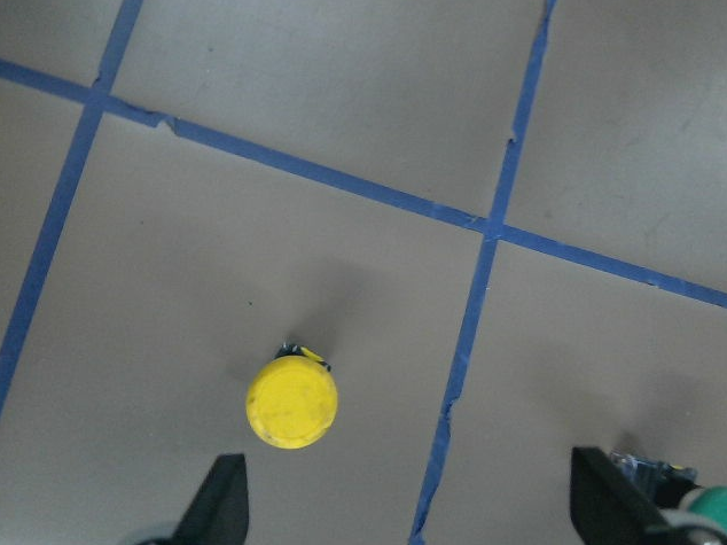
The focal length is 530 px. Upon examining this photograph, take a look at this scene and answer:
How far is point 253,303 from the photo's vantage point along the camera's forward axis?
0.981 ft

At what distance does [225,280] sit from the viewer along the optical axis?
298 millimetres

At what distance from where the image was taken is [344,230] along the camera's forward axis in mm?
312

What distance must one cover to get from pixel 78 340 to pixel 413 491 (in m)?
0.202

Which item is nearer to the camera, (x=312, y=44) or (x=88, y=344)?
(x=88, y=344)

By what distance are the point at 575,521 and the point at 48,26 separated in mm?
344

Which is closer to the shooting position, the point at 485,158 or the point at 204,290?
the point at 204,290

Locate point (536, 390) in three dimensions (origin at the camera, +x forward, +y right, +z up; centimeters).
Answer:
(32.1, 10.4, -7.1)

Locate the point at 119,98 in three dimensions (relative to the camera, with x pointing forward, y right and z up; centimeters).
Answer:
(29.8, -13.6, 9.8)

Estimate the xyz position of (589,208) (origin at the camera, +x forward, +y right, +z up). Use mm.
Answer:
(338, 144, 41)

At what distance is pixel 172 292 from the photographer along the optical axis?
292mm

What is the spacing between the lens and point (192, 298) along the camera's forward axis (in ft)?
0.964

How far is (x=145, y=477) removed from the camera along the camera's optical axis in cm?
28.1

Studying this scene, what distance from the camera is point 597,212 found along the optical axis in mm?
339

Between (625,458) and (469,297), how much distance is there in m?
0.138

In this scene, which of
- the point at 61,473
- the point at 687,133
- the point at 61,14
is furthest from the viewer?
the point at 687,133

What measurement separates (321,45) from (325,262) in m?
0.131

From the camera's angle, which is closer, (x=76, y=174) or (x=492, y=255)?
(x=76, y=174)

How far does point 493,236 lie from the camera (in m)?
0.326

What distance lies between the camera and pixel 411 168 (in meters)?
0.322

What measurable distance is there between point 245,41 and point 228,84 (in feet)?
0.093

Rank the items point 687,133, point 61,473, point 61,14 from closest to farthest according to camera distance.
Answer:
point 61,473 < point 61,14 < point 687,133

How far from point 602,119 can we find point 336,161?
178mm
